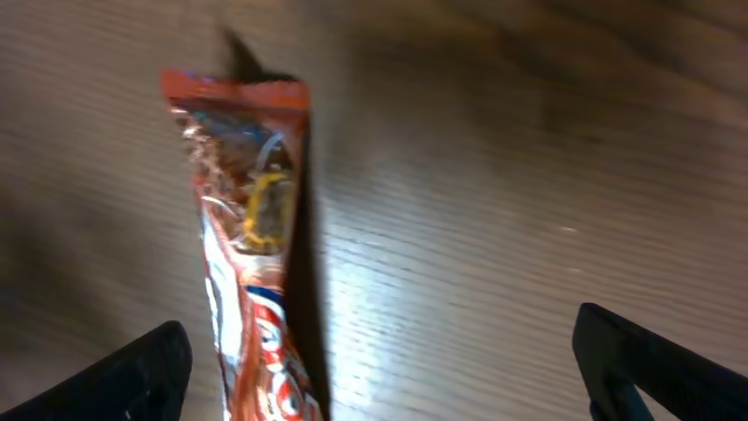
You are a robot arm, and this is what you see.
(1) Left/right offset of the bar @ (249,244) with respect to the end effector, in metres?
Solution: 0.042 m to the left.
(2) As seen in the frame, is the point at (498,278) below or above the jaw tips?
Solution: Above.
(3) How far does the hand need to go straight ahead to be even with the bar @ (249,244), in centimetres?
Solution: 4.2 cm.
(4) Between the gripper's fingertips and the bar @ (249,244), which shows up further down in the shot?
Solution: The gripper's fingertips.
